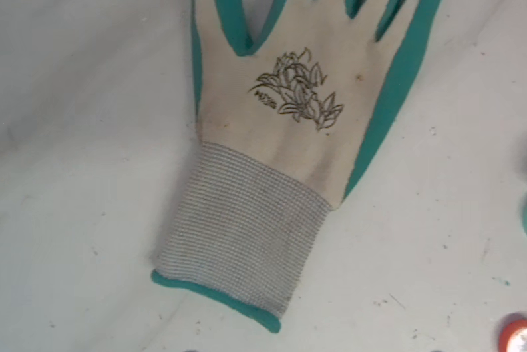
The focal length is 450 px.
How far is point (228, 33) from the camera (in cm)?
22.7
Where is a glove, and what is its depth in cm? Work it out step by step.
Location: (301, 93)
Edge pixels: (191, 44), (389, 127)
Apparent span = √((389 − 191)² + (127 − 44)²) = 215 px
Physical span ≈ 11.0 cm
Distance from the camera = focal length × physical span / apparent span = 450 × 11.0 / 215 = 23.0 cm
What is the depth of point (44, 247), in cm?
22.8
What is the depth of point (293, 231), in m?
0.228
